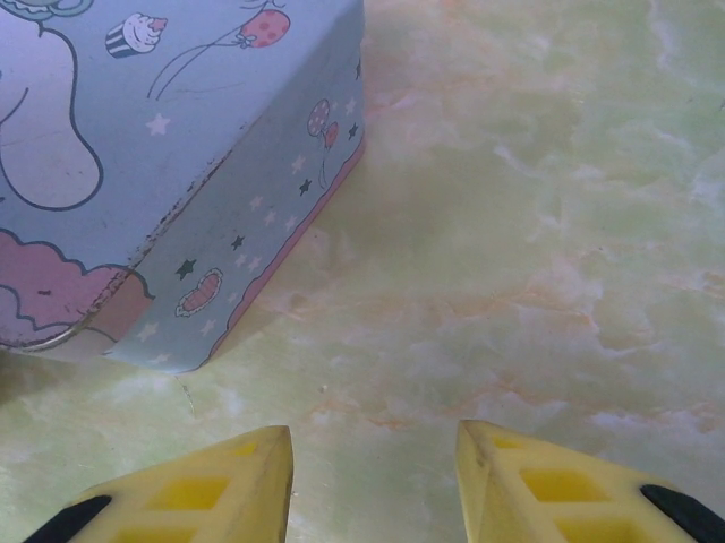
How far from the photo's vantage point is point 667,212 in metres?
0.174

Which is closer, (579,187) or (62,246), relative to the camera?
(62,246)

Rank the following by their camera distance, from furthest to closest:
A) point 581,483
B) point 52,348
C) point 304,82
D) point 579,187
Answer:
point 579,187 → point 304,82 → point 52,348 → point 581,483

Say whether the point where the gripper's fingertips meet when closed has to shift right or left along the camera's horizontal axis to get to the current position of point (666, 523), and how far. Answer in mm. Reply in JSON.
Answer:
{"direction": "right", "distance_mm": 36}

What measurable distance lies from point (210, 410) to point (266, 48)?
0.119 m

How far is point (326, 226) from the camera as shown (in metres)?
0.178

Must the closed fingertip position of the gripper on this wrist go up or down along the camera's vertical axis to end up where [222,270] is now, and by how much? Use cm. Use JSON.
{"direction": "up", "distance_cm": 3.7}

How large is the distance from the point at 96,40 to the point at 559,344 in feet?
0.564

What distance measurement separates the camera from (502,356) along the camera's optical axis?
15.8 cm

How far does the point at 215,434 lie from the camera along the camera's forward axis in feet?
0.505

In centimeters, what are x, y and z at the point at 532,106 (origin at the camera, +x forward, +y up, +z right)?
(19.2, 7.2, 7.3)

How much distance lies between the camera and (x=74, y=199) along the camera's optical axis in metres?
0.101

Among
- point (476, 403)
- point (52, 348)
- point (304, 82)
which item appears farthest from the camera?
point (476, 403)

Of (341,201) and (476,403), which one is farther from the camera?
(341,201)

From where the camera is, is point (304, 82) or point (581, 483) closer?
point (581, 483)

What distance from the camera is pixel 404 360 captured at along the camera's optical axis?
160 mm

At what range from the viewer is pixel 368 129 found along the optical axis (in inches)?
7.53

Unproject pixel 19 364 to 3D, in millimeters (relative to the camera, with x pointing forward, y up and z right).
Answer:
(164, -35, -130)

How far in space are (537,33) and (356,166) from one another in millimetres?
110

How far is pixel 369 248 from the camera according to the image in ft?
0.571

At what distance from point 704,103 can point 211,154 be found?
0.207 metres

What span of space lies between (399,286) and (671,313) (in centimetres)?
10.1

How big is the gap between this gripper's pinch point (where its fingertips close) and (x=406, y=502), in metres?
0.066

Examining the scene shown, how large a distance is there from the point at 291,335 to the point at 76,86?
100 mm

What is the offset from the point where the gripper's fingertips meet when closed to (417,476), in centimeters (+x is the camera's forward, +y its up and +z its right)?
(5.4, -3.2, 1.6)

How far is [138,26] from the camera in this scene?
0.382ft

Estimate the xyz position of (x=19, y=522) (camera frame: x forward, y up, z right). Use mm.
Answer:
(148, -84, -116)
